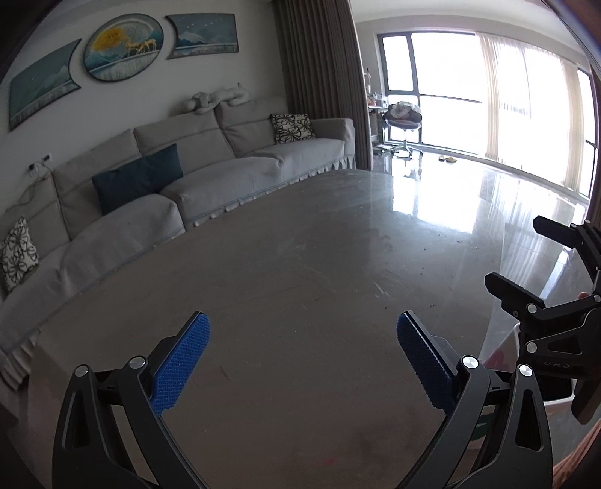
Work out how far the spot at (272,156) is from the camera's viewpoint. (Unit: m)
The spot at (272,156) sits about 1.507 metres away.
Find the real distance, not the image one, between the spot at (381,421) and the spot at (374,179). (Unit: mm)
I get 749 millimetres.
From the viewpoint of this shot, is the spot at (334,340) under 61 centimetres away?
Yes
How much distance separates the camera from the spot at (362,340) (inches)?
Close to 10.3 inches.
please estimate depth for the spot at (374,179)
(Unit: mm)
Around 764 millimetres.
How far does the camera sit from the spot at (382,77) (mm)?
Its depth is about 2942 millimetres.
